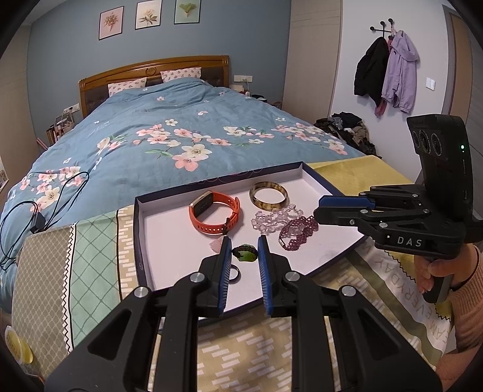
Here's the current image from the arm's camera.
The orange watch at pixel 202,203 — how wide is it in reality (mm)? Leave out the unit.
66
